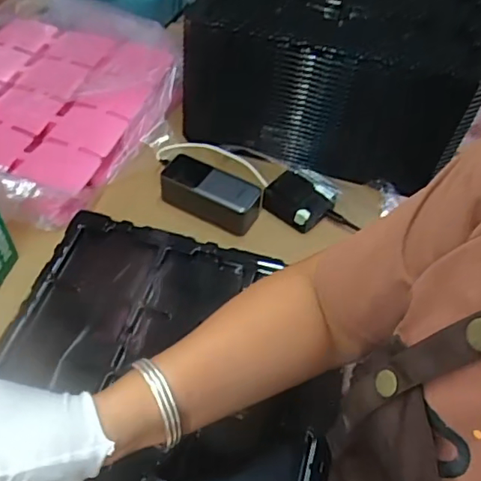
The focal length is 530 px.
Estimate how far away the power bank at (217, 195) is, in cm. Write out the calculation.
Opposite edges: (161, 171), (258, 216)
Actual size ≈ 14.4 cm
Size in the image = √((258 − 161)² + (216 − 171)²) = 107 px
Distance = focal length × actual size / size in the image = 530 × 14.4 / 107 = 71.3 cm
